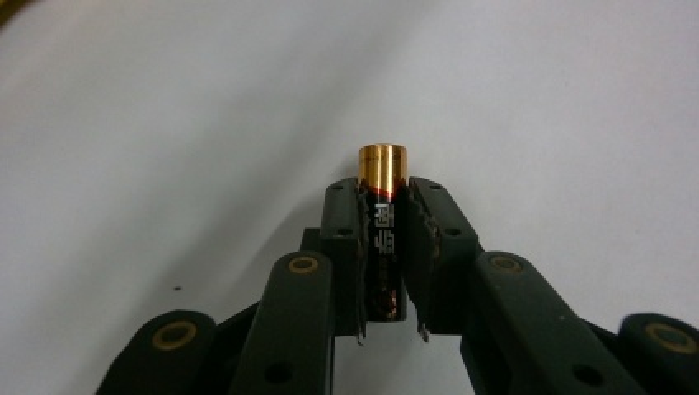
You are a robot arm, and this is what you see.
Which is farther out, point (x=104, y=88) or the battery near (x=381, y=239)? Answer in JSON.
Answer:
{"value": "point (x=104, y=88)"}
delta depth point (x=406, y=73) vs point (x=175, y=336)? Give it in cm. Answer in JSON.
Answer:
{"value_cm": 6.9}
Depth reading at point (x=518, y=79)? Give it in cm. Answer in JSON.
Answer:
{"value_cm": 12.6}
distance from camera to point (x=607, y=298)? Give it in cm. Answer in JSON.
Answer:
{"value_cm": 11.4}
